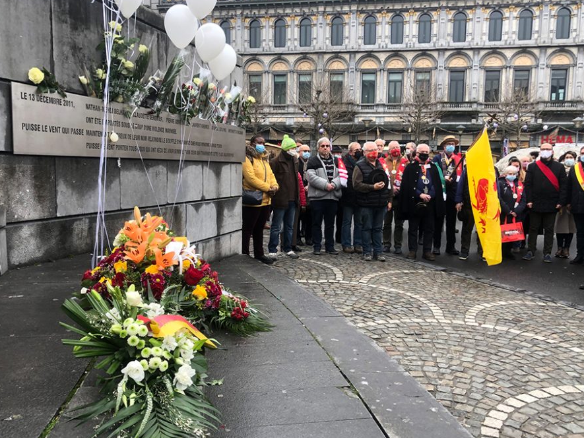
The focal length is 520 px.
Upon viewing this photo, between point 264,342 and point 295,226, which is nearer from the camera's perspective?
point 264,342

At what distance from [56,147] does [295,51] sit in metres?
49.7

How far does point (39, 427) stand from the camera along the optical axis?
84.8 inches

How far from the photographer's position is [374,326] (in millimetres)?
5204

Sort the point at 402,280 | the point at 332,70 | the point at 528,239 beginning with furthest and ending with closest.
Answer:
the point at 332,70 > the point at 528,239 > the point at 402,280

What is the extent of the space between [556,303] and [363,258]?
3387mm

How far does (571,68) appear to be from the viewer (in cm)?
4702

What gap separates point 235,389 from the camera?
9.90 ft

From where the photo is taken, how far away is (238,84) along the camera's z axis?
8.30 meters

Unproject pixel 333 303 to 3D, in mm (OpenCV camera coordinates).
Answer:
(484, 980, 6059)

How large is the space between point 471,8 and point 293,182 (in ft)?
154

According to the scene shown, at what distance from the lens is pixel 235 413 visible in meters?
2.73

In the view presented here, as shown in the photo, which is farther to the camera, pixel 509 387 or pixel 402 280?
pixel 402 280

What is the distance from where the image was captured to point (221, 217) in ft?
25.5

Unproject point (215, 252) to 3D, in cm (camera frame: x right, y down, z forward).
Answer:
(-112, 50, 764)

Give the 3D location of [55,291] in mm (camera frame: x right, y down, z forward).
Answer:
(-1797, 550, 3999)

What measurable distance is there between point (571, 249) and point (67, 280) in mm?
10042

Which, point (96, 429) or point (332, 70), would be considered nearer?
point (96, 429)

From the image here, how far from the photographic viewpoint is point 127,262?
3303 millimetres

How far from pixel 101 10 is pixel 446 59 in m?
48.5

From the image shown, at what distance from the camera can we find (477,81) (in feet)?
158

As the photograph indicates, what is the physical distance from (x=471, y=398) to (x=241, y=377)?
1634 mm

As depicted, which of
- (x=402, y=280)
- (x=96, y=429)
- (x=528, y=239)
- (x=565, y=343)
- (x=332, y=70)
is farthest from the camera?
(x=332, y=70)
